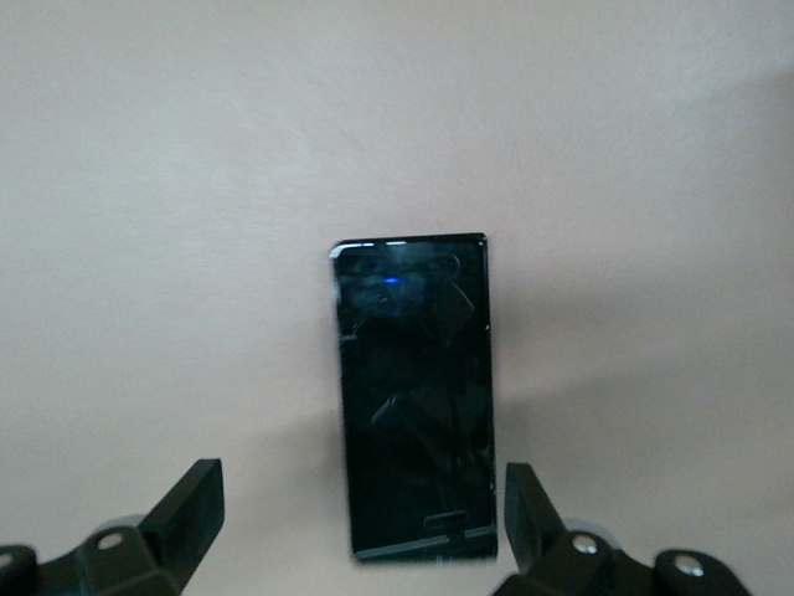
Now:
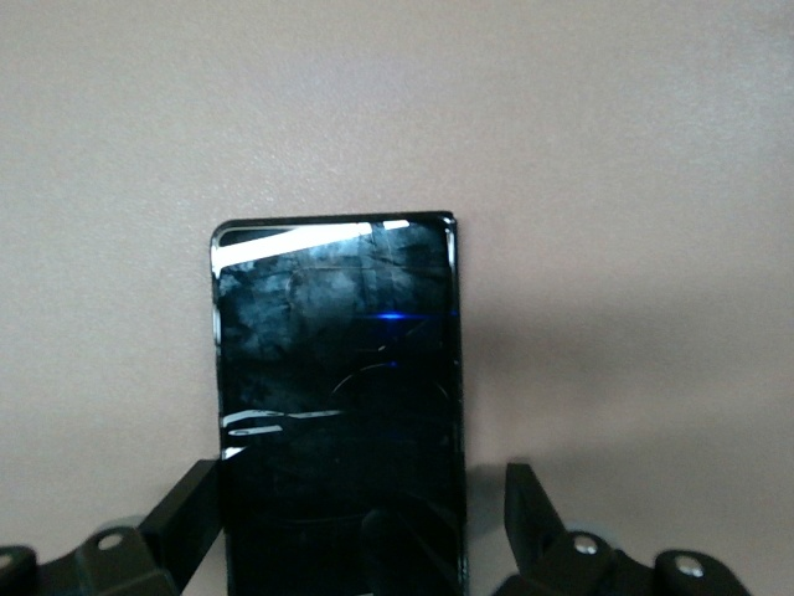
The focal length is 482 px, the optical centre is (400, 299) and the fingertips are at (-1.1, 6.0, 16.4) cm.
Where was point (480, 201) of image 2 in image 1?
[501, 224]
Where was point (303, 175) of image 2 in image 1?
[386, 208]
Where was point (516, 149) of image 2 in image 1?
[523, 189]
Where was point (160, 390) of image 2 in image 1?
[297, 356]
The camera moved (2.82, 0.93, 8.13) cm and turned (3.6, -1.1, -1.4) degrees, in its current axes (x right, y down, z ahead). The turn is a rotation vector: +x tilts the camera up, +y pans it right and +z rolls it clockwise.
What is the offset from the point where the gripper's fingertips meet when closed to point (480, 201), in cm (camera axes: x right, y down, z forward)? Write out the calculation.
Match in image 1: (501, 224)
Lens distortion: small
Without the rotation = (501, 224) rotated by (-3.6, 1.1, 1.4) degrees = (511, 257)
Parallax in y = 257 - 201 = 56 px
Pixels from centre = 257 - 299 = -42 px
Depth = (focal length * move down - pixels from centre * move ahead) / parallax = (482 * 0.93 - (-42) * 8.13) / 56 = (448.26 - (-341.46)) / 56 = 789.72 / 56 = 14.1 cm
Right of the camera = (x - centre x) * depth / focal length = (480 - 400) * 14.1 / 482 = 2.3 cm
Down from the camera = (y - centre y) * depth / focal length = (201 - 299) * 14.1 / 482 = -2.9 cm
From the fingertips = (right, down, depth) - fingertips = (2.3, -2.9, 14.1) - (-1.1, 6.0, 16.4) = (3.4, -8.9, -2.3) cm
Would closing now pinch that exact spot? no
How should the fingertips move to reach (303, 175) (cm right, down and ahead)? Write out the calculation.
Match in image 1: (386, 208)
Lens distortion: small
Without the rotation = (386, 208) rotated by (-3.6, 1.1, 1.4) degrees = (397, 239)
Parallax in x = 397 - 303 = 94 px
Pixels from centre = 397 - 400 = -3 px
Depth = (focal length * move right - pixels from centre * move ahead) / parallax = (482 * 2.82 - (-3) * 8.13) / 94 = (1359.24 - (-24.39)) / 94 = 1383.63 / 94 = 14.7 cm
Right of the camera = (x - centre x) * depth / focal length = (303 - 400) * 14.7 / 482 = -3.0 cm
Down from the camera = (y - centre y) * depth / focal length = (175 - 299) * 14.7 / 482 = -3.8 cm
From the fingertips = (right, down, depth) - fingertips = (-3.0, -3.8, 14.7) - (-1.1, 6.0, 16.4) = (-1.9, -9.8, -1.7) cm
Would closing now pinch that exact spot? no
